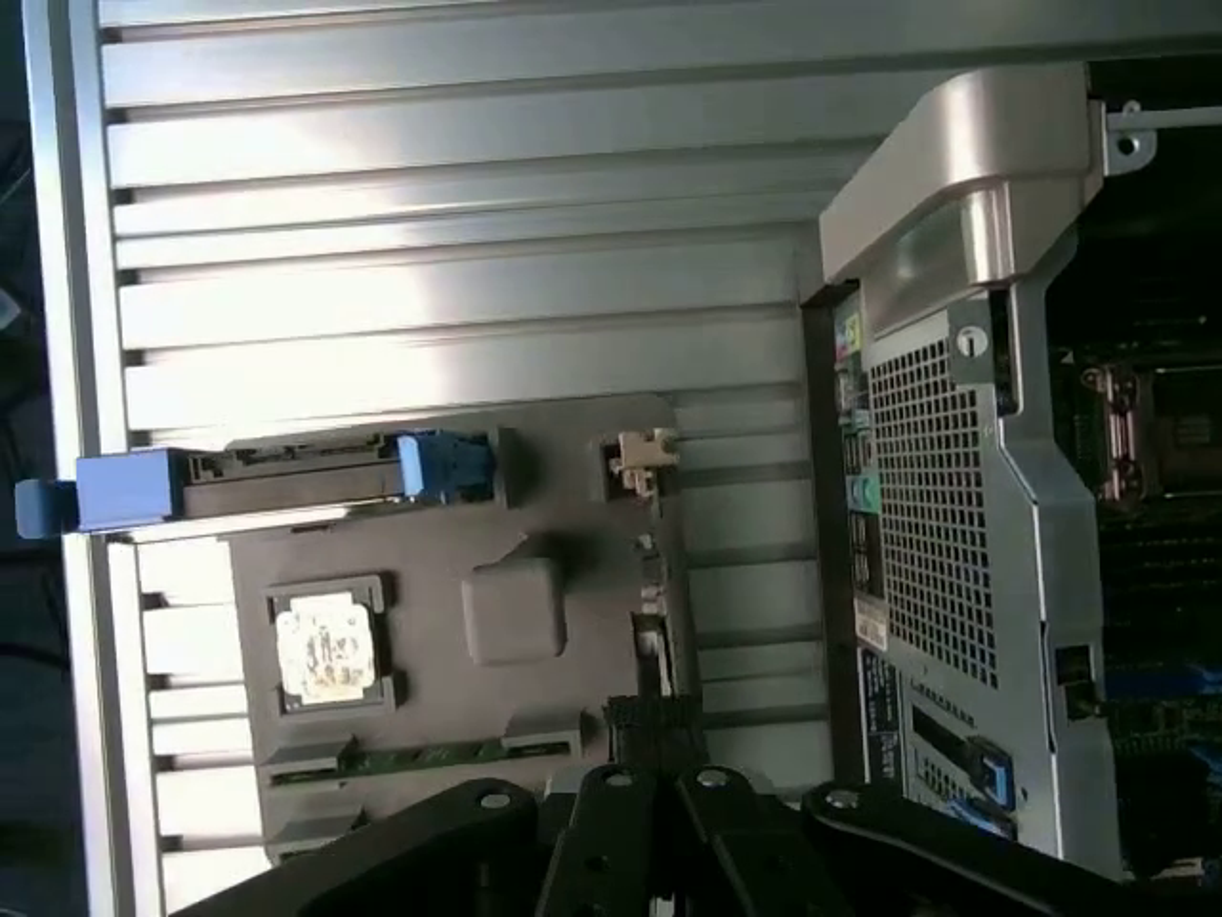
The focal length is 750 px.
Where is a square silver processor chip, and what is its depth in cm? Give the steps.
Pixel: (325, 631)
Edges: (319, 594), (332, 702)
Apparent size = sqrt((332 - 319)**2 + (702 - 594)**2) = 109 px
True size ~ 5.0 cm
Depth = focal length * true size / apparent size = 750 * 5.0 / 109 = 34.4 cm
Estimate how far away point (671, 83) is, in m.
0.369
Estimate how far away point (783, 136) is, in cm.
37.0
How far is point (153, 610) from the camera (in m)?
0.365
